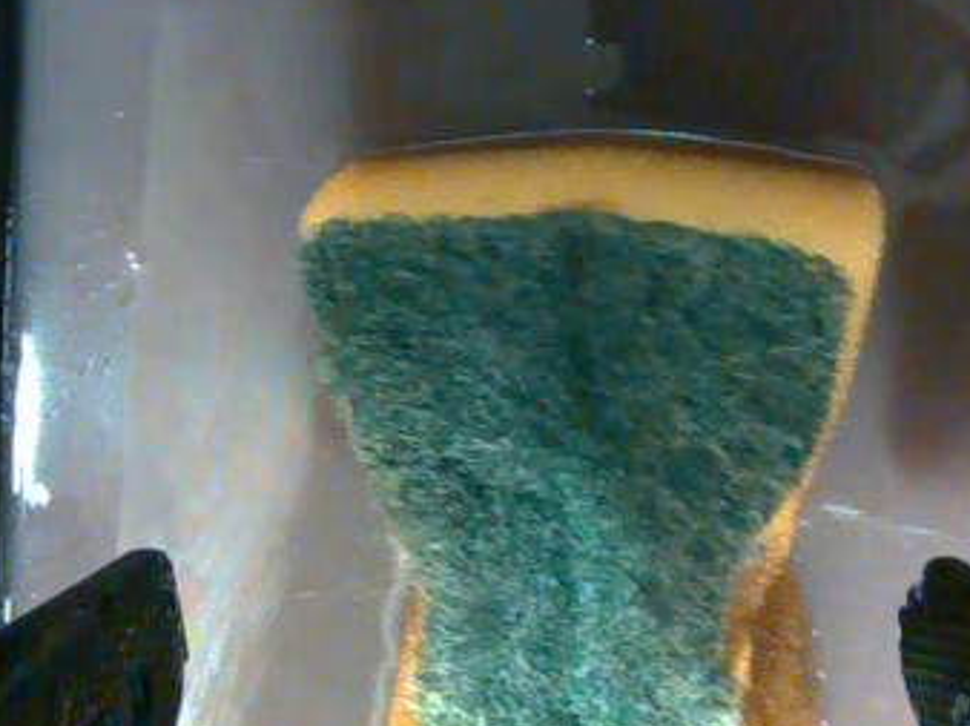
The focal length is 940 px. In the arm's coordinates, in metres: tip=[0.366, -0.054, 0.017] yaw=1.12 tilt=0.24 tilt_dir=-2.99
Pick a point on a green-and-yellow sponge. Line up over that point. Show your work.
Green-and-yellow sponge: pixel (581, 431)
Where the gripper would land: (535, 603)
Gap right in the picture ~ 0.005 m
Gap up in the picture ~ 0.021 m
Picture right, in the arm's axes = (cos(yaw), sin(yaw)) = (cos(1.12), sin(1.12)) = (0.436, 0.900)
Picture up, in the arm's axes = (-sin(yaw), cos(yaw)) = (-0.900, 0.436)
Move = gap right * picture right + gap up * picture up = 0.005 * (0.436, 0.900) + 0.021 * (-0.900, 0.436) = (-0.017, 0.014) m
New position = tip + move = (0.366, -0.054) + (-0.017, 0.014) = (0.349, -0.040) m
Distance to move = sqrt((-0.017)**2 + 0.014**2) = 0.022 m
Lined up before moving (within 0.02 m)? 0.022 >= 0.02, so no
